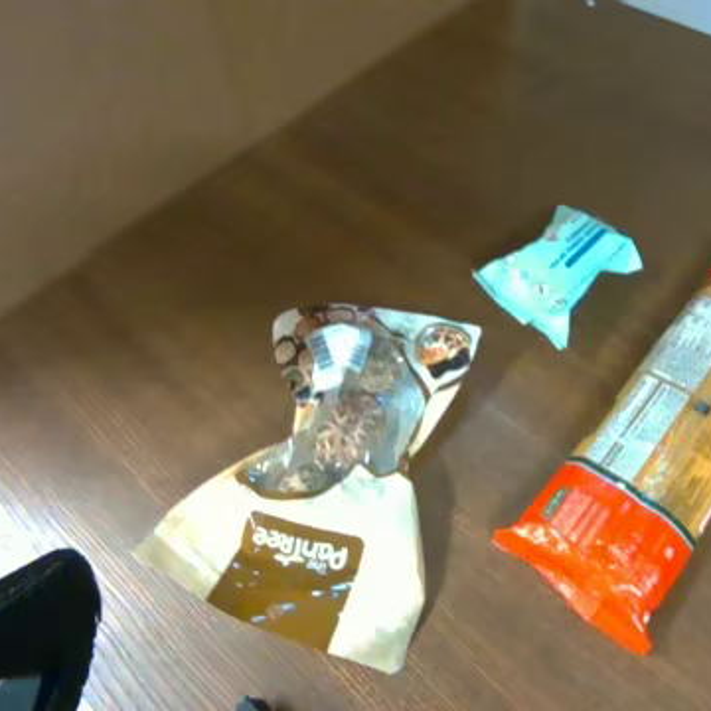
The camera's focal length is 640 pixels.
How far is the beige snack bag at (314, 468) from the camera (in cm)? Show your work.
True span: about 19.8 cm
Endpoints: (264, 626), (366, 308)
Apparent span = sqrt((366 - 264)^2 + (626 - 308)^2) = 334 px
Depth = focal length * true span / apparent span = 640 * 19.8 / 334 = 37.9 cm
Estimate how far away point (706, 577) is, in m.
0.370
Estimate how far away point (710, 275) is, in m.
0.469
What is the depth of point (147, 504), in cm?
40.1
